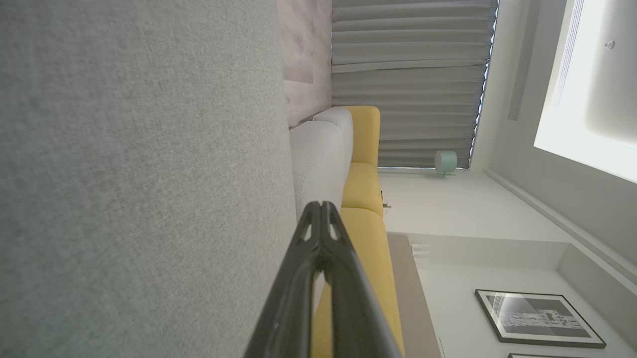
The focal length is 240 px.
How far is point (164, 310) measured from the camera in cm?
13.2

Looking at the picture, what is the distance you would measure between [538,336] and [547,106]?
2207mm

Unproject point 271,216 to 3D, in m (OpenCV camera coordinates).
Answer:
(-0.053, 0.031, 0.278)

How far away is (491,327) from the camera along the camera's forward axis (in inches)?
57.39

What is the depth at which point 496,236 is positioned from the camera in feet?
6.28

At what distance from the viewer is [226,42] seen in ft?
0.60

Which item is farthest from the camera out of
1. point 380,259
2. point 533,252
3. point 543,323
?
point 533,252

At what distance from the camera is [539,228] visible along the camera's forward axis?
2.00 meters

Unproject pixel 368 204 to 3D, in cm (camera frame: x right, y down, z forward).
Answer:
(37.3, 11.5, 182.6)

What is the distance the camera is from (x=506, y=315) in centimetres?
150.9

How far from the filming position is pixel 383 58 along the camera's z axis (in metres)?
3.21

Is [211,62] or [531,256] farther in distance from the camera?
[531,256]

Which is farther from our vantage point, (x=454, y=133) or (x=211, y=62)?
(x=454, y=133)

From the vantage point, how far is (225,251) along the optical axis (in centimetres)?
18.6

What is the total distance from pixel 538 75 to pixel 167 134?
143.22 inches

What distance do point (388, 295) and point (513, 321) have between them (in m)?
1.09

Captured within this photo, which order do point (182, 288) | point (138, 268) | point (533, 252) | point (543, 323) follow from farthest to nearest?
point (533, 252), point (543, 323), point (182, 288), point (138, 268)

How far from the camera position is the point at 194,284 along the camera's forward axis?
15.4 centimetres

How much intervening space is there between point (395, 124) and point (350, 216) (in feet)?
7.72

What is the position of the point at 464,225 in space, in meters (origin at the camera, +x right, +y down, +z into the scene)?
(1.270, 0.316, 2.089)

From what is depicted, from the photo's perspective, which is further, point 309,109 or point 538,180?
point 538,180

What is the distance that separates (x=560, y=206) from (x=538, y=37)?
1.87 metres

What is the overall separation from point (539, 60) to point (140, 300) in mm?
3729
